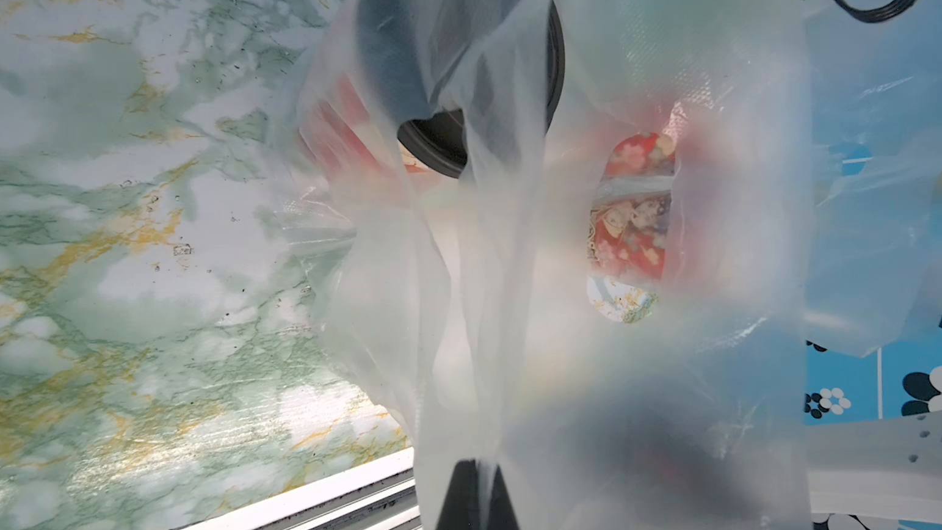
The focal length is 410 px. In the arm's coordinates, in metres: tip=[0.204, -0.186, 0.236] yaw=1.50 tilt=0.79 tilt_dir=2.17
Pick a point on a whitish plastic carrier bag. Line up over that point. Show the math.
Whitish plastic carrier bag: at (902, 79)
Going straight down, the gripper lands at: (259, 331)
Gap right in the image ≈ 0.288 m
Gap up in the image ≈ 0.142 m
Image right, in the arm's axes = (cos(yaw), sin(yaw)) = (cos(1.50), sin(1.50)) = (0.071, 0.997)
Image up, in the arm's axes = (-sin(yaw), cos(yaw)) = (-0.997, 0.071)
Move = gap right × image right + gap up × image up = 0.288 × (0.071, 0.997) + 0.142 × (-0.997, 0.071) = (-0.121, 0.297) m
Goal = tip + move = (0.204, -0.186) + (-0.121, 0.297) = (0.083, 0.111) m
Distance to move = √((-0.121)² + 0.297²) = 0.321 m
Lined up to begin with (within 0.02 m)? 0.321 ≥ 0.02, so no
